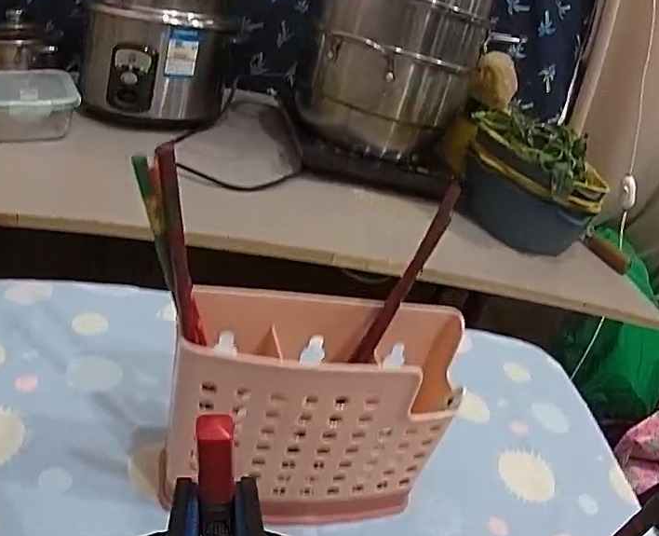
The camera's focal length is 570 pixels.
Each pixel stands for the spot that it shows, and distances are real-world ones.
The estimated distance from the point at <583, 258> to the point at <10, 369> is 90.0cm.
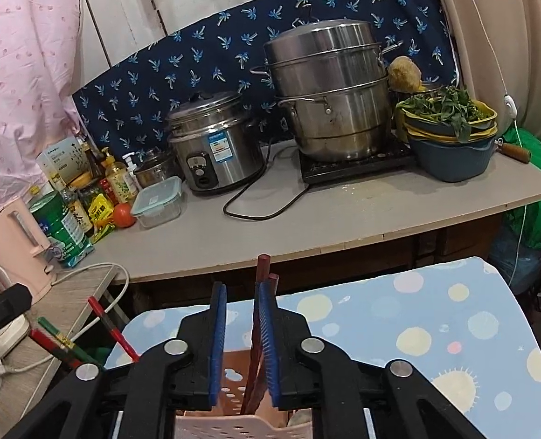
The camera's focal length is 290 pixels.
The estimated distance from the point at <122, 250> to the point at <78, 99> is 74.8cm.
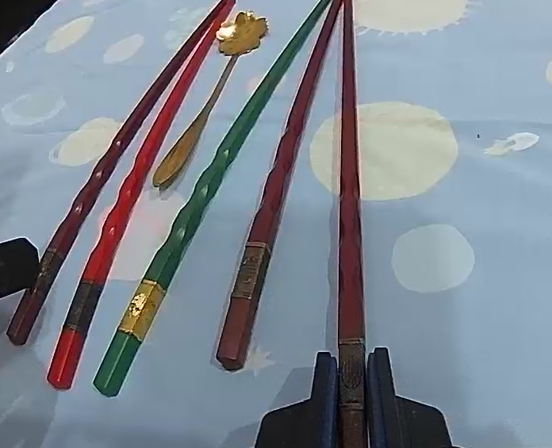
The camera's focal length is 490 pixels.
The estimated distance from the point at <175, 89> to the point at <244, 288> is 12.5cm.
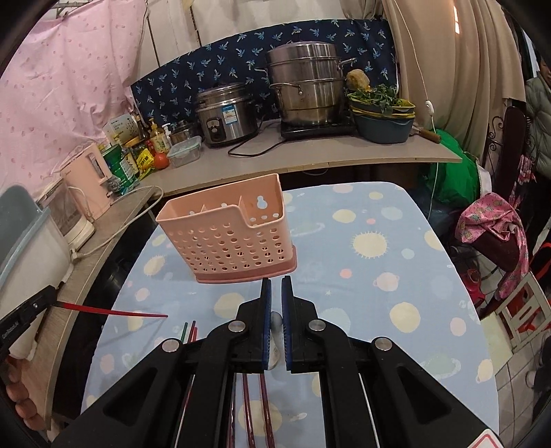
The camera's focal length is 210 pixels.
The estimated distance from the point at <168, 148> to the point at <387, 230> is 104.5cm.
